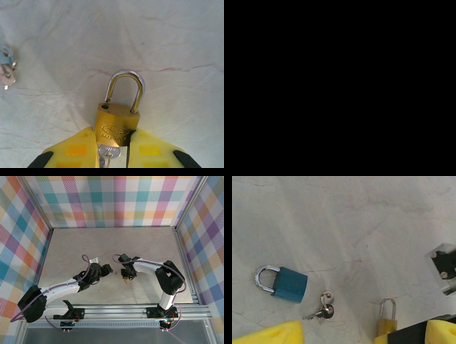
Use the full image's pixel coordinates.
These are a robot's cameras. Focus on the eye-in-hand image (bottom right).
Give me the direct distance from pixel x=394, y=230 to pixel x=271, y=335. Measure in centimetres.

25.8 centimetres

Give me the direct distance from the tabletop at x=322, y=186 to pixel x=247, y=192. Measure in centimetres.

8.0 centimetres

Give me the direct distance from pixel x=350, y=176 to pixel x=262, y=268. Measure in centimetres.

15.4 centimetres

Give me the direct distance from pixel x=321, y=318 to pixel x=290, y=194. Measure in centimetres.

11.8 centimetres

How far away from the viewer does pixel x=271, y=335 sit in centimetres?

8.2 centimetres

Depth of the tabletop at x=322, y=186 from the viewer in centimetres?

25.6 centimetres

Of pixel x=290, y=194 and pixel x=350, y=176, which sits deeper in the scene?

Pixel x=350, y=176

